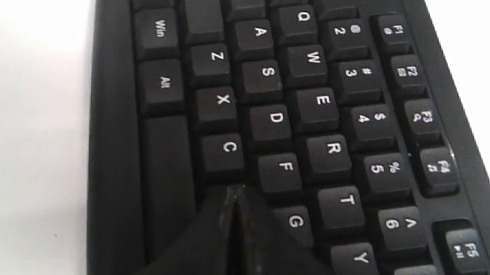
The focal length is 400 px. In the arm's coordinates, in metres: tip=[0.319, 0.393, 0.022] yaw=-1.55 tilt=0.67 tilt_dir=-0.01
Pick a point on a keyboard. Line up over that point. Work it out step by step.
Keyboard: pixel (278, 117)
Spot straight below the gripper: (231, 239)
Error right in the image ≈ 0.017 m
Error up in the image ≈ 0.044 m
Image right, in the arm's axes = (cos(yaw), sin(yaw)) = (cos(-1.55), sin(-1.55)) = (0.021, -1.000)
Image up, in the arm's axes = (-sin(yaw), cos(yaw)) = (1.000, 0.021)
Move = error right × image right + error up × image up = 0.017 × (0.021, -1.000) + 0.044 × (1.000, 0.021) = (0.044, -0.016) m
Target = tip + move = (0.319, 0.393) + (0.044, -0.016) = (0.363, 0.377) m
Length of the move = √(0.044² + (-0.016)²) = 0.047 m
Already lined up (within 0.02 m)? 0.047 ≥ 0.02, so no
